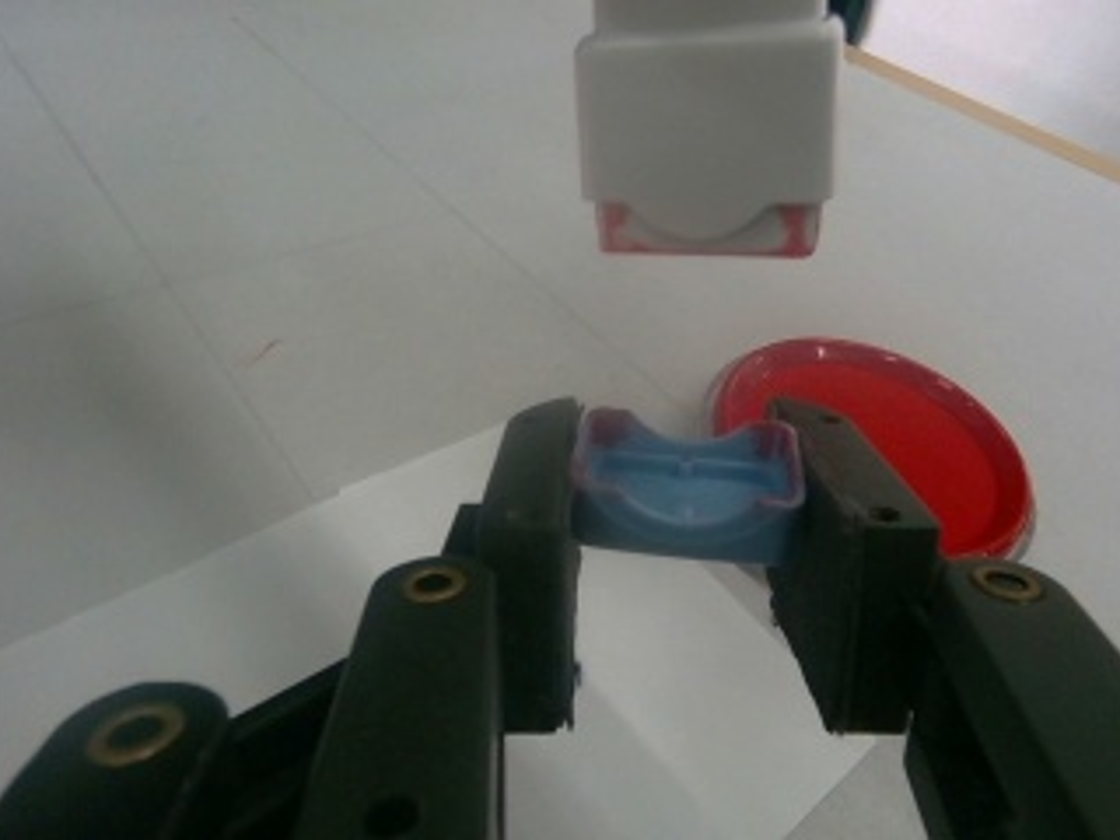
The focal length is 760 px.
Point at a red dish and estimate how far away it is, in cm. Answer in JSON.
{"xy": [929, 425], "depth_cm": 18.9}
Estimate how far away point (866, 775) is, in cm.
13.6
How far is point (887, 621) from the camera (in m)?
0.07
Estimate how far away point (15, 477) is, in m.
0.16
